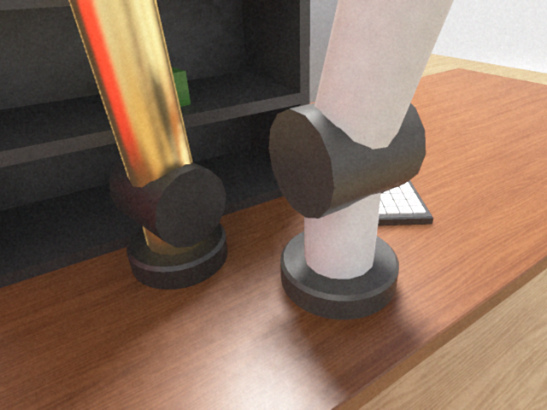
**Question:** Is the spot at pixel (89, 203) or is the spot at pixel (185, 309) the farther one from the camera?
**Answer:** The spot at pixel (89, 203)

**Question:** So which is further, the spot at pixel (42, 80) or the spot at pixel (366, 165)?
**Answer:** The spot at pixel (42, 80)

**Question:** Depth of the spot at pixel (218, 131) from the viewer?
**Answer:** Approximately 73.5 centimetres

